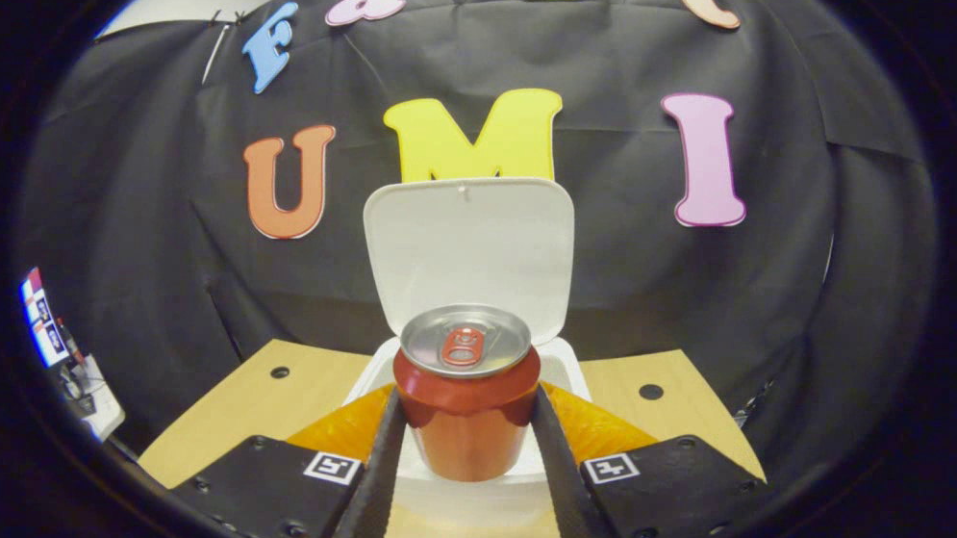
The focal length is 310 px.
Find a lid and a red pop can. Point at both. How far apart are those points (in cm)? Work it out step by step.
Lid: at (469, 238), depth ≈ 27.7 cm
Red pop can: at (465, 365), depth ≈ 10.6 cm
Difference across the image ≈ 6.1 cm
Depth difference = 27.7 - 10.6 = 17.1 cm
Straight-line distance = √(difference across the image² + depth difference²) = √(6.1² + 17.1²) = 18.2 cm
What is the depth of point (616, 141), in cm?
50.8
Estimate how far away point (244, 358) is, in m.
0.827
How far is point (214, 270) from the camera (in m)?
0.711
